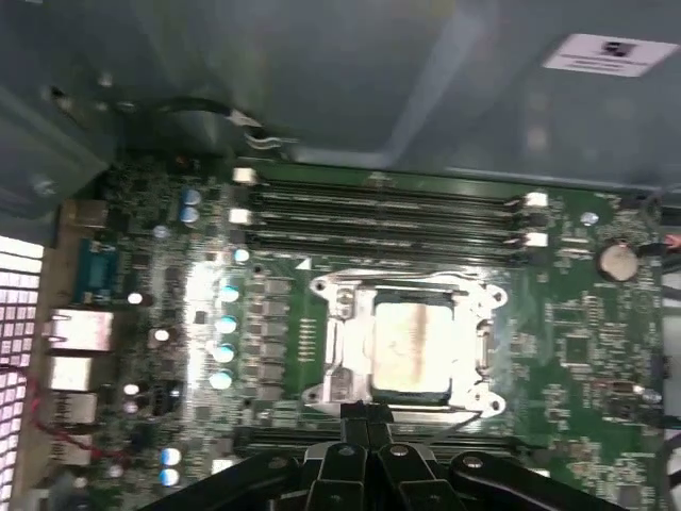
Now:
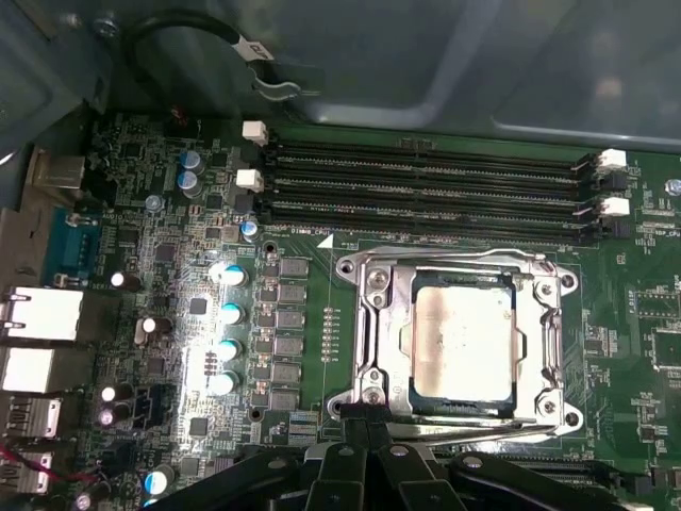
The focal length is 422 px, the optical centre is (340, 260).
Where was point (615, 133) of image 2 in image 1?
[542, 175]
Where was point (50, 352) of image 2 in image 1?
[87, 360]
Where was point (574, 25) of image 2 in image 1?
[492, 116]
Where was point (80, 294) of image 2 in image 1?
[109, 314]
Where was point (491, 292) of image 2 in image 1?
[436, 306]
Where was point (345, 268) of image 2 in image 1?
[318, 286]
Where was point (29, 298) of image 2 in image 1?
[69, 318]
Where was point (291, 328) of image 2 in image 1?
[275, 335]
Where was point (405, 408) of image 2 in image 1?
[366, 398]
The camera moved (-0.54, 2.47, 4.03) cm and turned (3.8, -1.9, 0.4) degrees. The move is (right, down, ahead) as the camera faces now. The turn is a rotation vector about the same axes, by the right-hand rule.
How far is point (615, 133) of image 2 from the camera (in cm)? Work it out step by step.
Match in image 1: (542, 175)
Lens distortion: small
Without the rotation = (542, 175) rotated by (-3.8, 1.9, -0.4) degrees = (557, 201)
Parallax in y = 201 - 133 = 68 px
Pixels from centre = 201 - 260 = -59 px
Depth = (focal length * move down - pixels from centre * move ahead) / parallax = (422 * 2.47 - (-59) * 4.03) / 68 = (1042.34 - (-237.77)) / 68 = 1280.11 / 68 = 18.8 cm
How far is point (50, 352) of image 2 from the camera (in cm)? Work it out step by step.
Match in image 1: (87, 360)
Lens distortion: small
Without the rotation = (87, 360) rotated by (-3.8, 1.9, -0.4) degrees = (102, 390)
Parallax in x = 102 - 50 = 52 px
Pixels from centre = 102 - 340 = -238 px
Depth = (focal length * move right - pixels from centre * move ahead) / parallax = (422 * (-0.54) - (-238) * 4.03) / 52 = (-227.88 - (-959.14)) / 52 = 731.26 / 52 = 14.1 cm
